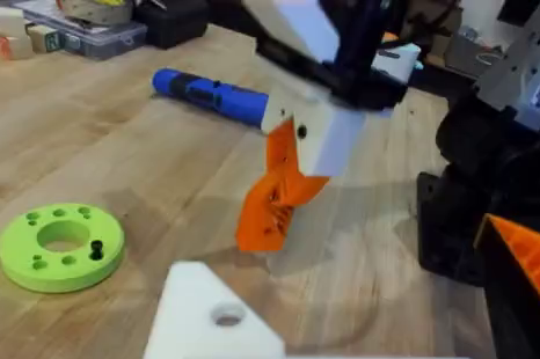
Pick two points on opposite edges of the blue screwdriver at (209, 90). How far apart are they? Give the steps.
Actual span ≈ 3.9 cm
Endpoints: (205, 108), (212, 81)
Span in pixels = √((212 - 205)² + (108 - 81)²) = 28 px
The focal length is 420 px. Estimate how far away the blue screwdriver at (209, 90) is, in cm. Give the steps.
Distance from the camera = focal length × actual span / span in pixels = 420 × 3.9 / 28 = 58.5 cm
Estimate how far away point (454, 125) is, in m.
0.429
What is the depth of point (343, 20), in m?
0.261
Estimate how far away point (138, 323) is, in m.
0.309
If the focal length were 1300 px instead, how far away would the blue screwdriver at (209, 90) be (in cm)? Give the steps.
Distance from the camera = focal length × actual span / span in pixels = 1300 × 3.9 / 28 = 181.1 cm
